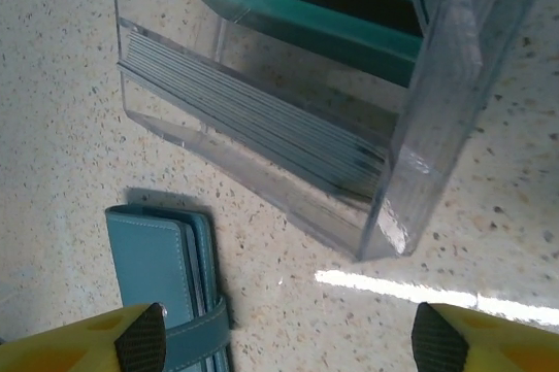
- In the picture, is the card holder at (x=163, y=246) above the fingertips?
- yes
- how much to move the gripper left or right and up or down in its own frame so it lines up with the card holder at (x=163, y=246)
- 0.06 metres to the left and 0.05 metres down
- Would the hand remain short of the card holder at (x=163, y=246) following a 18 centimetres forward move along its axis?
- no
